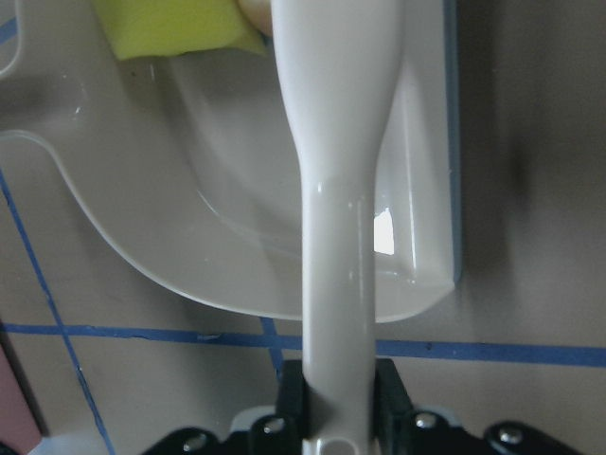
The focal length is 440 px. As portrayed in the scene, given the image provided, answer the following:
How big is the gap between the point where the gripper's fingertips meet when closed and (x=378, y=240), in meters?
0.085

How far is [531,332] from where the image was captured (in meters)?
0.202

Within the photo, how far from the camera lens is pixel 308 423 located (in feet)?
0.455

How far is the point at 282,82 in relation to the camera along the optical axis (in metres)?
0.140

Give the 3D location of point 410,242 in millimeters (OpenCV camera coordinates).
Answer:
(50, 9, 213)

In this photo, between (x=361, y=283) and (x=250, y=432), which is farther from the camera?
(x=361, y=283)

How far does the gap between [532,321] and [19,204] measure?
393mm

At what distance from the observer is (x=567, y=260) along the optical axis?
0.603ft

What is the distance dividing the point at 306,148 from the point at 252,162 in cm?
10.8

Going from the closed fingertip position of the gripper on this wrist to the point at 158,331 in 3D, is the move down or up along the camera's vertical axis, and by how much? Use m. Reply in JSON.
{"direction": "down", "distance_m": 0.024}

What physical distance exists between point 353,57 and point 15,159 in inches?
12.80

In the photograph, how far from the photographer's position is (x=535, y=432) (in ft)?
0.345

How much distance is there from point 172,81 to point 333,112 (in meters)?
0.151

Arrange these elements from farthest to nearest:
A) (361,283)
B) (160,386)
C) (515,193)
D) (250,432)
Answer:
1. (160,386)
2. (515,193)
3. (361,283)
4. (250,432)

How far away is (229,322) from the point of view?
0.299 m

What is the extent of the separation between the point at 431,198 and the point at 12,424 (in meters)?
0.544

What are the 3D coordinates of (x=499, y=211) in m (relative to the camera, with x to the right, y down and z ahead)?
(0.083, -0.006, 0.189)

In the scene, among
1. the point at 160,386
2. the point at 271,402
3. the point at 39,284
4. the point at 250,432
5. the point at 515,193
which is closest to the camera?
the point at 250,432

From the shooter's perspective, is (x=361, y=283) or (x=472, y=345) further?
(x=472, y=345)

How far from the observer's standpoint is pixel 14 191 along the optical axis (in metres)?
0.368

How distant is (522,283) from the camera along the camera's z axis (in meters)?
0.196

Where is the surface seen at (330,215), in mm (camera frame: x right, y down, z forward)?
(7, -3, 140)

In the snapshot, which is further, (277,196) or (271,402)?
(271,402)

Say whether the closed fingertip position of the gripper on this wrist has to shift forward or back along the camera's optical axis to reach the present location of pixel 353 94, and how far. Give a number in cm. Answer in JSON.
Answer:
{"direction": "back", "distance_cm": 2.5}

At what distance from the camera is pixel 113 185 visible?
245mm

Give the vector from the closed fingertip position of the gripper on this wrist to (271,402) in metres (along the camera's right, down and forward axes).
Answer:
(-0.038, 0.067, 0.154)

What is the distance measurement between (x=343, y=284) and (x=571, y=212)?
10.4cm
